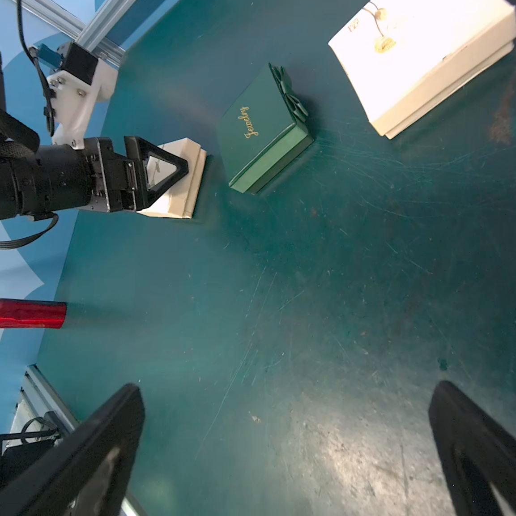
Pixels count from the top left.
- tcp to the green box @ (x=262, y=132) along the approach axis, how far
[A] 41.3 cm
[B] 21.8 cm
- [B]
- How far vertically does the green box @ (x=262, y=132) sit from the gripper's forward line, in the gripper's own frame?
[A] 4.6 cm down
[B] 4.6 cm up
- [B]
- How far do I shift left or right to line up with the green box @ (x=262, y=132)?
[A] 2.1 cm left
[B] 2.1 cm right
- [A]
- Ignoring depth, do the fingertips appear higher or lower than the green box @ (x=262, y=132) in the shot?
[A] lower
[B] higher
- [A]
